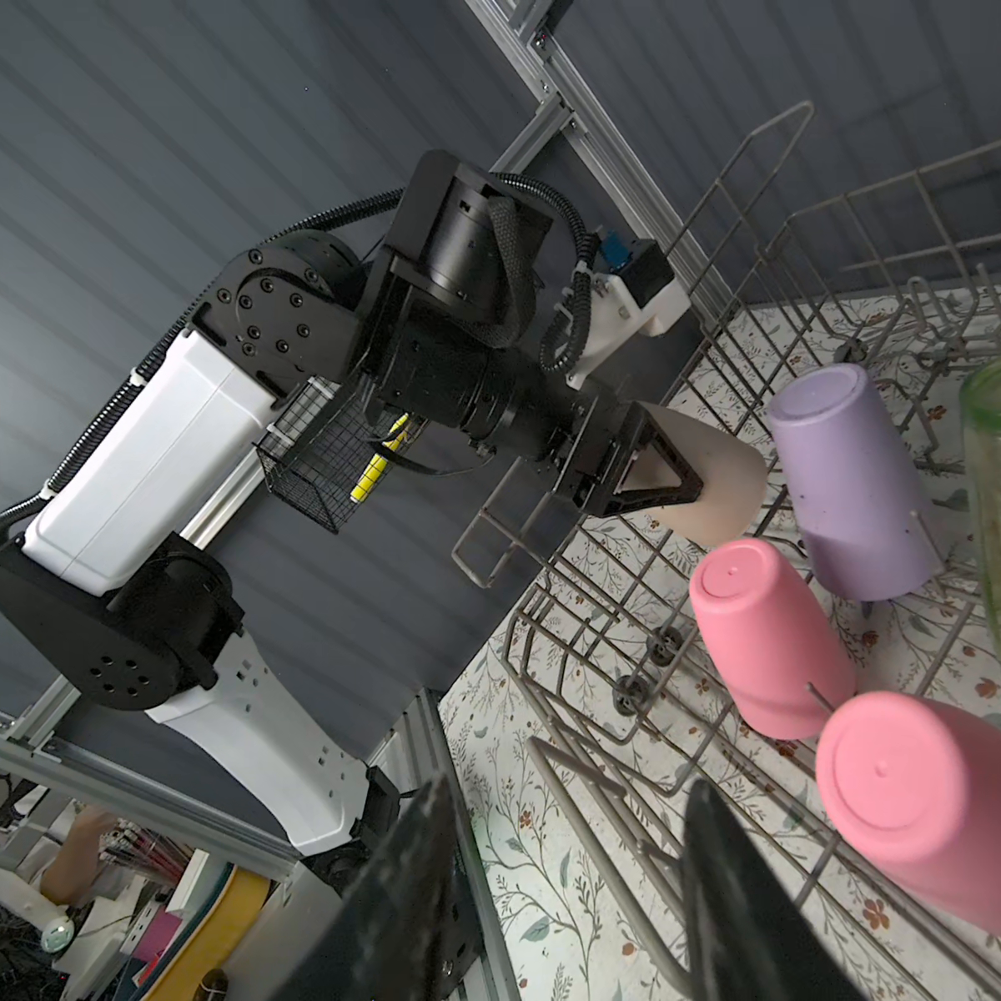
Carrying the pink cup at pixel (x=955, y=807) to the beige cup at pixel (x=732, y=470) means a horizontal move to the left in the frame.
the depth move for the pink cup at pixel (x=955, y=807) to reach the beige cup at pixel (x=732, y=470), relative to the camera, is farther
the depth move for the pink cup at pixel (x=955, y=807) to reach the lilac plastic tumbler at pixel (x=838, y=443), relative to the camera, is farther
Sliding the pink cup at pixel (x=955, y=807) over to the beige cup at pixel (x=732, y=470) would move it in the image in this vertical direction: up.
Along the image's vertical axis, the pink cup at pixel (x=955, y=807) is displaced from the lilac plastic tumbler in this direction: down.
